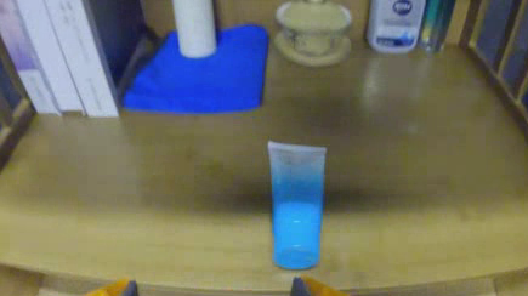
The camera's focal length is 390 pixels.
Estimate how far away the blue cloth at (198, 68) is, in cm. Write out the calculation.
Actual span ≈ 12.9 cm
Endpoints: (143, 68), (265, 68)
Apparent span = 265 − 143 = 122 px
Depth = focal length × actual span ÷ apparent span = 390 × 12.9 ÷ 122 = 41.2 cm
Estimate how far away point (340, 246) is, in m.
0.25
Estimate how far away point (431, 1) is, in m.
0.39
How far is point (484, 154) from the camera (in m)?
0.30
